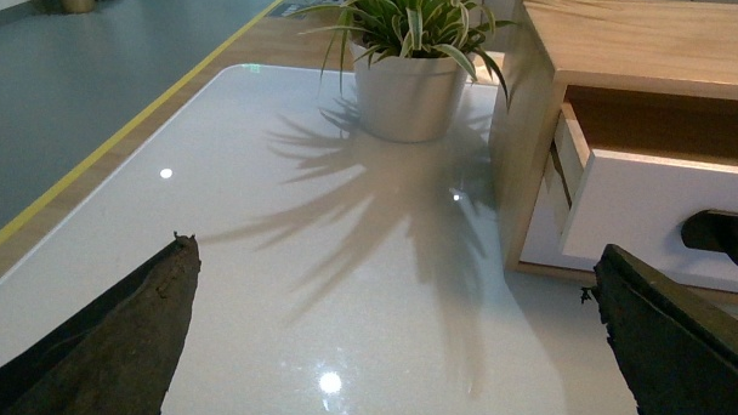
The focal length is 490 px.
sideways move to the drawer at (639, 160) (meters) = right: 0.158
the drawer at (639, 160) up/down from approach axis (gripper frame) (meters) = down: 0.072
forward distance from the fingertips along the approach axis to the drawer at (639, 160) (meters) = 0.160
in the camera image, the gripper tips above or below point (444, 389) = above
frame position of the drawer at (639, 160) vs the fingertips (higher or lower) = higher
